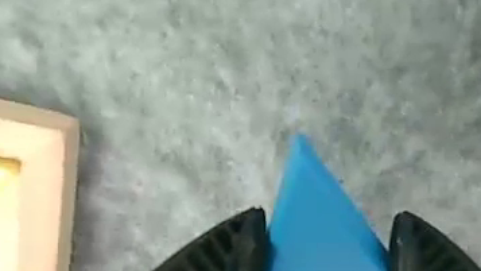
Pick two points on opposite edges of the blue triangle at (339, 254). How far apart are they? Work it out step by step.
Physical span ≈ 2.5 cm
Edge pixels: (268, 235), (387, 268)
Span in the image = sqrt((387 - 268)^2 + (268 - 235)^2) = 123 px
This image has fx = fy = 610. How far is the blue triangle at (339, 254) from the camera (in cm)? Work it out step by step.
Depth = focal length * physical span / span in the image = 610 * 2.5 / 123 = 12.4 cm
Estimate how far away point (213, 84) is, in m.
0.142
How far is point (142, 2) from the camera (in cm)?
13.4
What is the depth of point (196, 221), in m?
0.157
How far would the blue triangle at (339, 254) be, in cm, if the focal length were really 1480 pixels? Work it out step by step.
Depth = focal length * physical span / span in the image = 1480 * 2.5 / 123 = 30.1 cm
